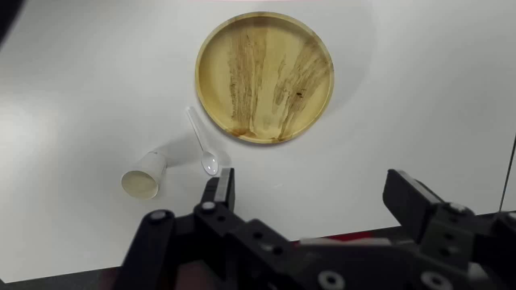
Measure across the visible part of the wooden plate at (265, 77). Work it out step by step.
True size ≈ 25.7 cm
Edges: (195, 77), (333, 77)
Apparent size = 333 - 195 = 138 px
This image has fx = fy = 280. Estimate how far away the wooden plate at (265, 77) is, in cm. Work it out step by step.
Depth = focal length × true size / apparent size = 280 × 25.7 / 138 = 52.1 cm
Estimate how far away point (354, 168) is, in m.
0.658
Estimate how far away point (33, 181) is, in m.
0.705
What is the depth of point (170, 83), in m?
0.574
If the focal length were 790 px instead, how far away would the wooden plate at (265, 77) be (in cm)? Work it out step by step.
Depth = focal length × true size / apparent size = 790 × 25.7 / 138 = 147.1 cm
